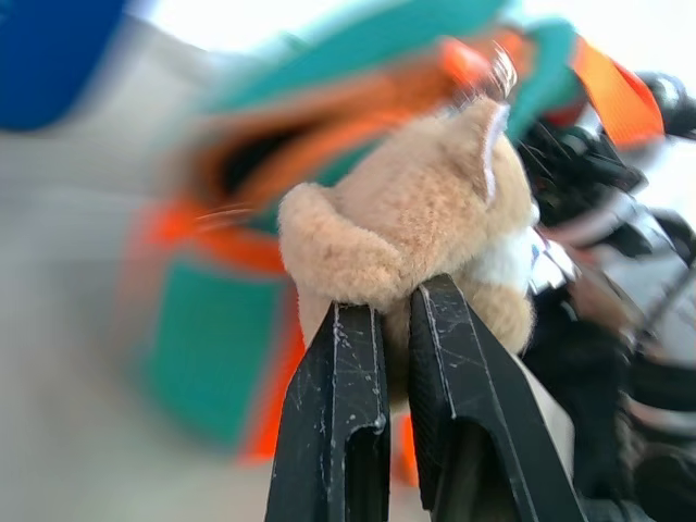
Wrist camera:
How much distance separates the camera from the surface at (383, 488)? I need it in millimeters. Format: JSON
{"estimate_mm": 62}
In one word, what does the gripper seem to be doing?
Grasping
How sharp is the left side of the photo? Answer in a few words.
Very blurry, with motion blur
How much is the distance from the surface at (501, 200) to the tan plush animal toy at pixel (413, 249)? I need it in millimeters. Format: JSON
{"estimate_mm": 24}
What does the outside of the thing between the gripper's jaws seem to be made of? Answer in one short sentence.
It seems to be made of soft, fuzzy plush fabric.
